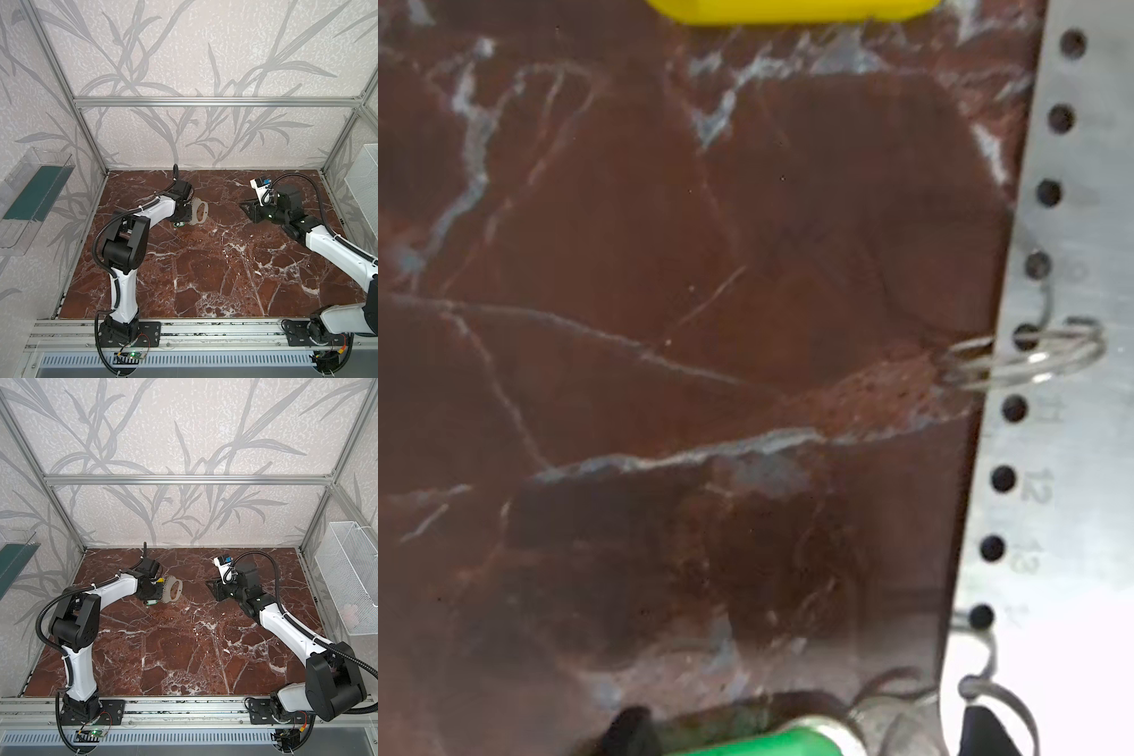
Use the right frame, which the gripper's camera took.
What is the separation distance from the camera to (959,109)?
0.108 meters

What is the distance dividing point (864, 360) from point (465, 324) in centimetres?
5.9

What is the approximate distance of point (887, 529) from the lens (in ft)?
0.385

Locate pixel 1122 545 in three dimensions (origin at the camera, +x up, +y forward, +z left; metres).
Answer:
(-0.024, 0.116, -0.057)

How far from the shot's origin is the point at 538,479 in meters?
0.117

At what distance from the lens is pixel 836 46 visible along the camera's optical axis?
10.7 cm

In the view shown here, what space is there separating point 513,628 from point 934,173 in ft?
0.294

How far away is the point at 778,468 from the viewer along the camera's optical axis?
0.381 ft

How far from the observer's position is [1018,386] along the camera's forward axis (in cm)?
11.3

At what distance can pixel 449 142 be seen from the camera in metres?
0.111

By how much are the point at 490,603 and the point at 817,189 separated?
7.5cm

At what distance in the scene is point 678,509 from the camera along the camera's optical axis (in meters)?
0.117

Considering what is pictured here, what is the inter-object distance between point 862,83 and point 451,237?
63 millimetres

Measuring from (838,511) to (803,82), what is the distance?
0.060m

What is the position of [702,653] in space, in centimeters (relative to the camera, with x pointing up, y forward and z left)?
(-3.9, 12.1, 0.8)

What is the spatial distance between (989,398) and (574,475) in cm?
6.3

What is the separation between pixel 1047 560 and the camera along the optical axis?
0.116m

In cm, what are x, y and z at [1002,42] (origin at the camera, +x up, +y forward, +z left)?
(4.6, 10.7, -3.6)
